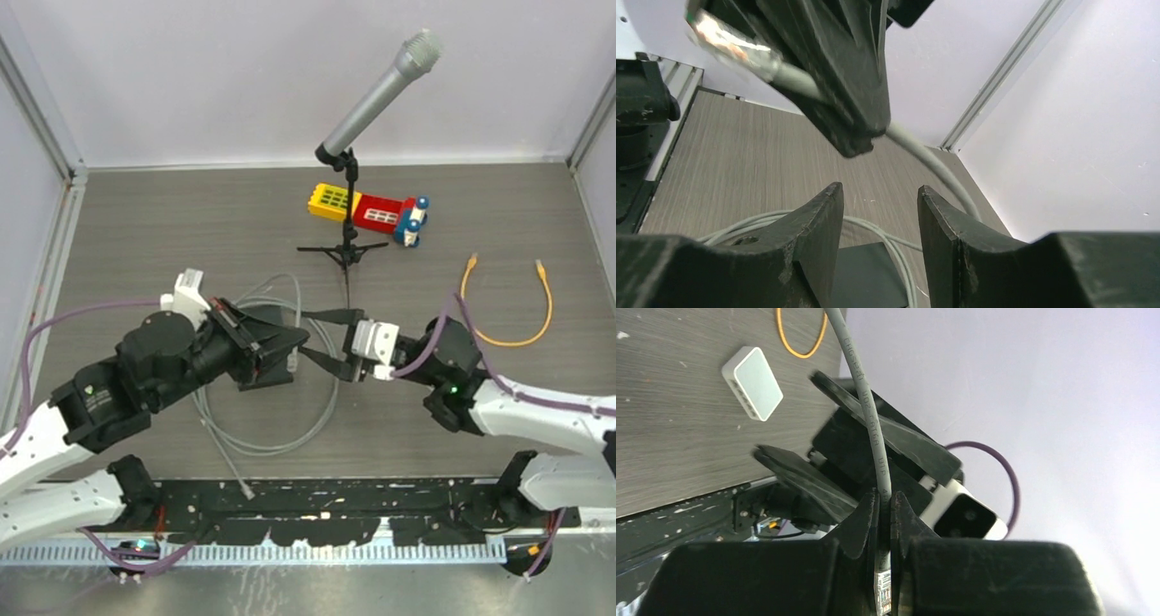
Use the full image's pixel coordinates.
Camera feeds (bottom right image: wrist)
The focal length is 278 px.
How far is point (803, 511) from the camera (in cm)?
49.0
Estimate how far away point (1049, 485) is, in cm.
71.9
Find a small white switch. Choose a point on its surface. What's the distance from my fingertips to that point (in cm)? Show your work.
Where the fingertips would meet: at (883, 497), depth: about 14.9 cm
Small white switch: at (752, 382), depth: about 42.2 cm
Ahead = object depth - fingertip depth = 42.2 - 14.9 = 27.3 cm
Right of the fingertips: about -20.5 cm
Down from the fingertips: about -14.3 cm
Distance = sqrt(ahead^2 + right^2 + down^2) = sqrt(27.3^2 + (-20.5)^2 + (-14.3)^2) = 37.0 cm
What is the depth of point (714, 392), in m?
0.386
